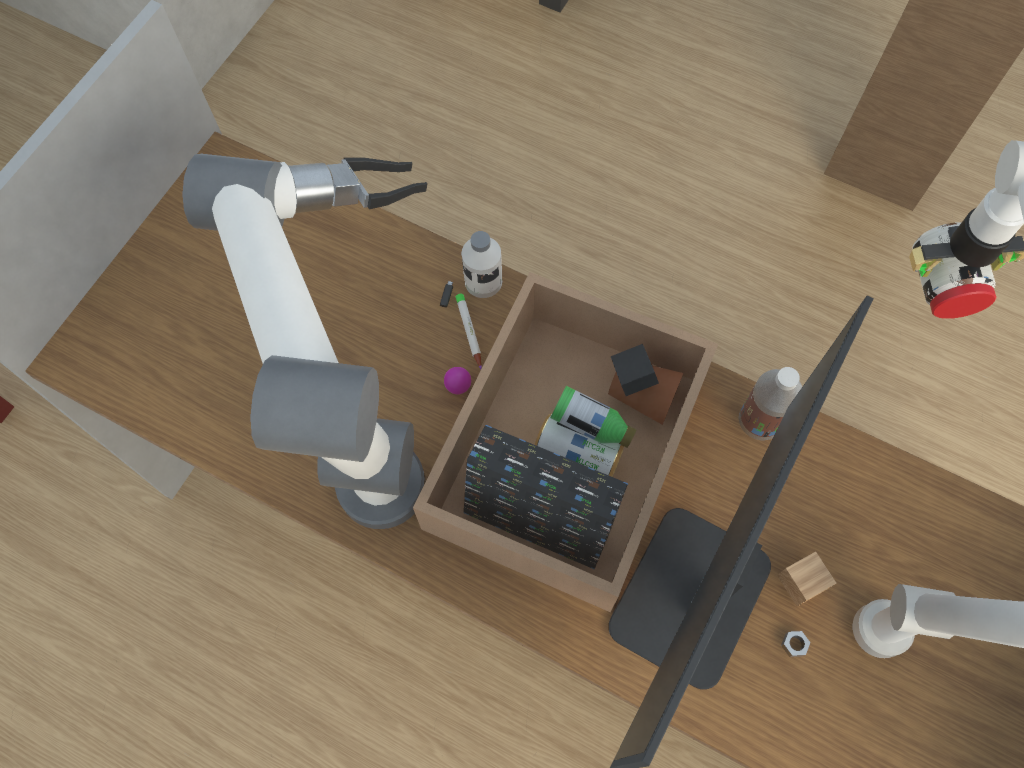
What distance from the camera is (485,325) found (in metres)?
1.546

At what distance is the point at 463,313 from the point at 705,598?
0.667 meters

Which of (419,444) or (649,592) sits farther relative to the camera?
(419,444)

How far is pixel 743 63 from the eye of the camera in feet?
8.668

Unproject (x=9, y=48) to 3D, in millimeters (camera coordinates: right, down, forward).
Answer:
(-1410, -941, 2687)

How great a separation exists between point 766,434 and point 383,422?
0.577 m

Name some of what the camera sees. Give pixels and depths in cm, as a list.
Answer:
- nut (803,642): 133.7 cm
- marker (469,328): 152.9 cm

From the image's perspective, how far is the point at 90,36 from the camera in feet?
8.712

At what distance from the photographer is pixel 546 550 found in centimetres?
140.0

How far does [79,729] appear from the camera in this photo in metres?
1.987

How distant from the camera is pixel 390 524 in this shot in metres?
1.399

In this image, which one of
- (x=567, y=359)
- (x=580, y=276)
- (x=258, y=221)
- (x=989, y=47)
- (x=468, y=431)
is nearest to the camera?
(x=258, y=221)

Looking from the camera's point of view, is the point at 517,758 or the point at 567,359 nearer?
the point at 567,359

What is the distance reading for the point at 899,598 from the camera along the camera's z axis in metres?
1.206

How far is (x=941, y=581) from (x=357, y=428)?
35.84 inches

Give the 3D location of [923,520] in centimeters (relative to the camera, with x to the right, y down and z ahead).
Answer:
(60.8, 20.2, 141.5)

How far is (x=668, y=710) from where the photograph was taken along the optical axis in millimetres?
865

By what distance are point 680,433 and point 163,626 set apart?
51.42 inches
